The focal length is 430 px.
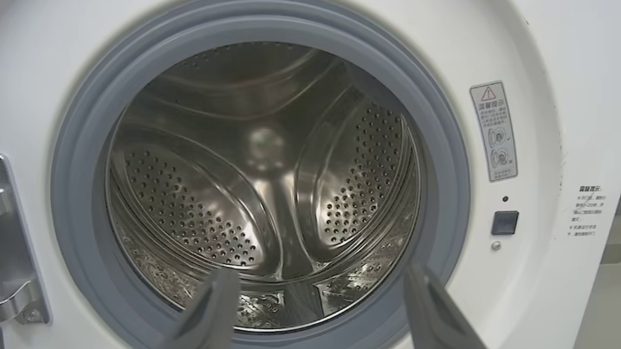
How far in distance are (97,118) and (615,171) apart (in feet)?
1.298

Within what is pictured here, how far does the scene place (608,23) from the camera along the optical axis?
0.302 metres

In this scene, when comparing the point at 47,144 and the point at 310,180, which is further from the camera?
the point at 310,180

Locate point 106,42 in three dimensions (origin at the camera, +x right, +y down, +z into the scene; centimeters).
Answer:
(-13.0, -8.4, 28.0)

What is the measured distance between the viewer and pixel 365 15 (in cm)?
29.7

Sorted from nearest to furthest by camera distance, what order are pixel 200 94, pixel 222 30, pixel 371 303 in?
pixel 222 30
pixel 371 303
pixel 200 94

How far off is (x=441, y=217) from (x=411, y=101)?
0.333 ft

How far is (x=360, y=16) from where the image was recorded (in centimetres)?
29.7

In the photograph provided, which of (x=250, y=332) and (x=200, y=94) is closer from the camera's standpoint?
(x=250, y=332)

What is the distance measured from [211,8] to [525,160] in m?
0.264

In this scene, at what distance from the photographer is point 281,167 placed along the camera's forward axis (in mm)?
646

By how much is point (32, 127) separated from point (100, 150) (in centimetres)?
4.4

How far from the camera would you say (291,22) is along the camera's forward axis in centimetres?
28.6

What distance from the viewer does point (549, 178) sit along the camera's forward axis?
339 millimetres

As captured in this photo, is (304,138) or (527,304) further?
(304,138)

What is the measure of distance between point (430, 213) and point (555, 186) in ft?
0.330

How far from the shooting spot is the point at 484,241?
360 mm

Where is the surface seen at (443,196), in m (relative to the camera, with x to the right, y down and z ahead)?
(0.108, 0.018, 0.341)

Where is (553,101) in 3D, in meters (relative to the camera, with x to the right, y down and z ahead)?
(0.180, -0.054, 0.313)

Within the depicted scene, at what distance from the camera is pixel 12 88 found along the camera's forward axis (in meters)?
0.280

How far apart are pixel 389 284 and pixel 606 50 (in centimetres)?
25.6

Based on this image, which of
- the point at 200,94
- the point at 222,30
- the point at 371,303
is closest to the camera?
the point at 222,30

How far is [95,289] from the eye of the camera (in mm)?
328
